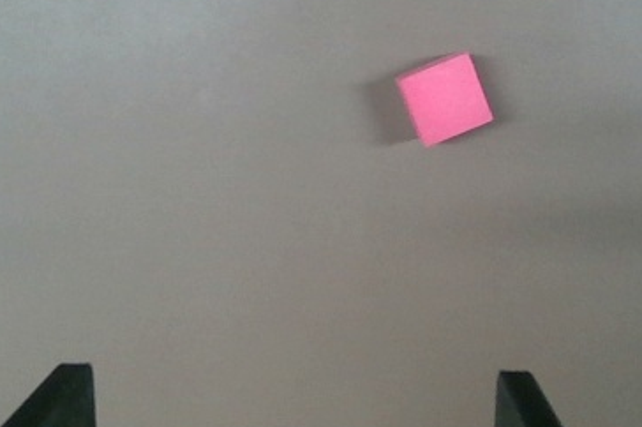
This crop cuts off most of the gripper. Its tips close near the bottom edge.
Need to know: does aligning with the pink cube at pixel [445, 97] require a leftward move of the jaws?
Nope.

Camera-to-pink cube at pixel [445, 97] range (metres)?
It's about 0.552 metres away.

In the end effector frame, what up/down move lines me up with the pink cube at pixel [445, 97] (metres)?
You need 0.070 metres up.

